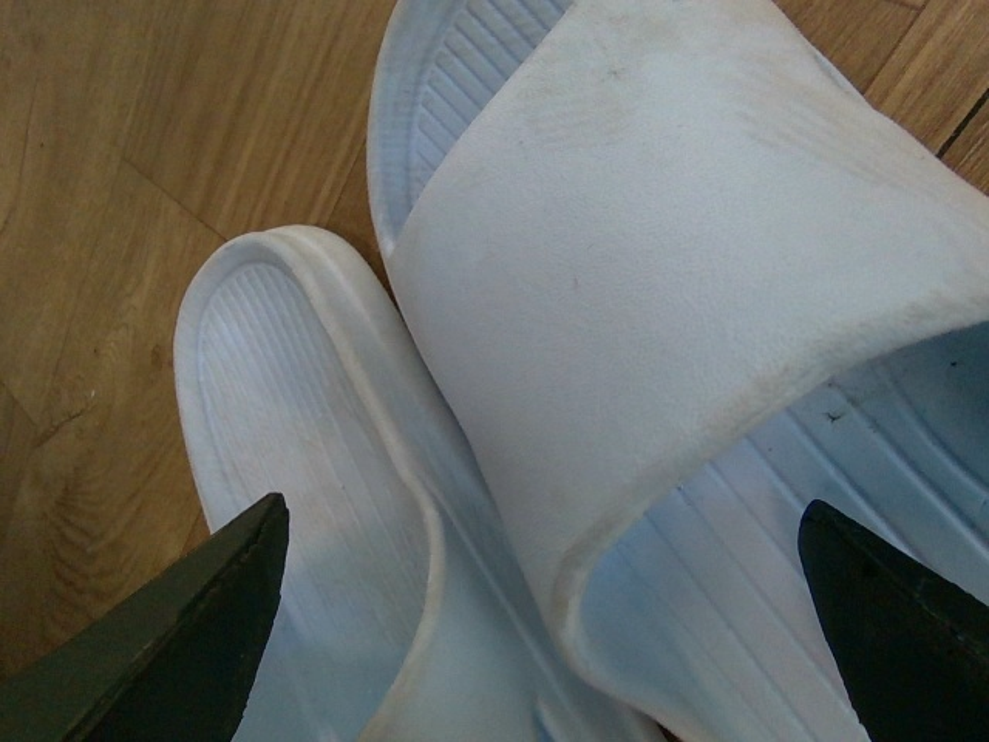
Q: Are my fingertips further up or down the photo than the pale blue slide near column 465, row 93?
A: In the photo, the fingertips appear further down.
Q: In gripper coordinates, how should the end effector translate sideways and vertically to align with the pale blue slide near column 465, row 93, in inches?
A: You'd move 0.6 in to the left and 2.2 in up.
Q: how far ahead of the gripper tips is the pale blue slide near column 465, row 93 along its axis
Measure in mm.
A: 79 mm more.
